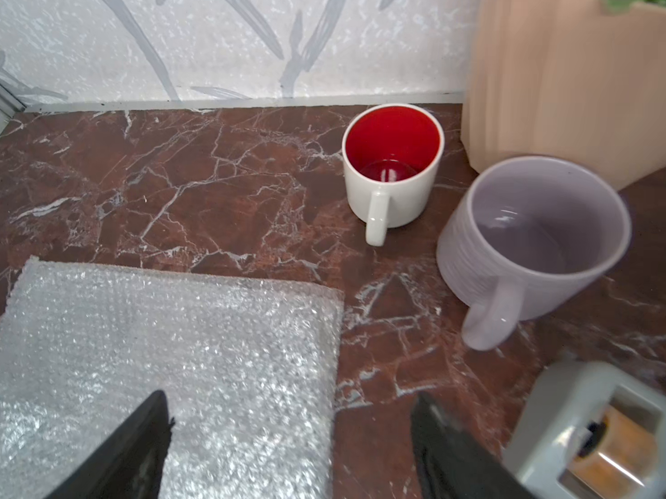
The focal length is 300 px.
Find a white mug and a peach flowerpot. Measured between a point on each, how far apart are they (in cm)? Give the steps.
White mug: at (391, 169), depth ≈ 33.3 cm
Peach flowerpot: at (567, 89), depth ≈ 18.5 cm
Difference in the image plane ≈ 5.9 cm
Depth difference = 33.3 − 18.5 = 14.8 cm
Straight-line distance = √(difference in the image plane² + depth difference²) = √(5.9² + 14.8²) = 15.9 cm
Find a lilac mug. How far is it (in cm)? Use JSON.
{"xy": [534, 244], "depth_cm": 27.8}
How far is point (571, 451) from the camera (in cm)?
18.6
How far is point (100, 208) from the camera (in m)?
0.429
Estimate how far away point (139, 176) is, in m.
0.439
